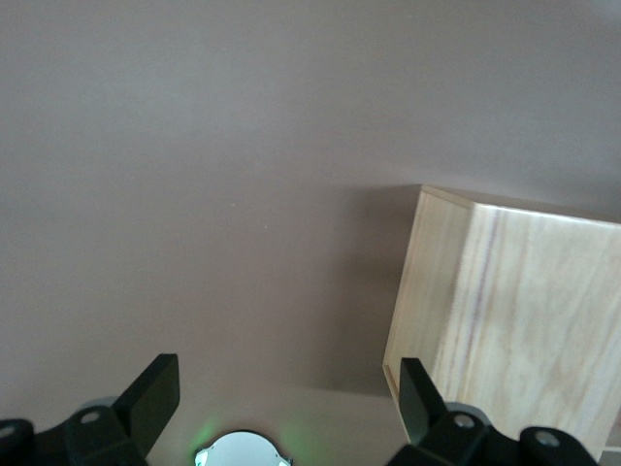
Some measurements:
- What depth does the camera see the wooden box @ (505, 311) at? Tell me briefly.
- The wooden box @ (505, 311) is at a depth of 455 millimetres.
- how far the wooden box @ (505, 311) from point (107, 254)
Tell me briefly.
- Going straight from the wooden box @ (505, 311) to point (107, 254) covers 628 millimetres.
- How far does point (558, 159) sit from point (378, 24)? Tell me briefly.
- Taking depth into account, point (378, 24) and point (558, 159) are 371 millimetres apart.
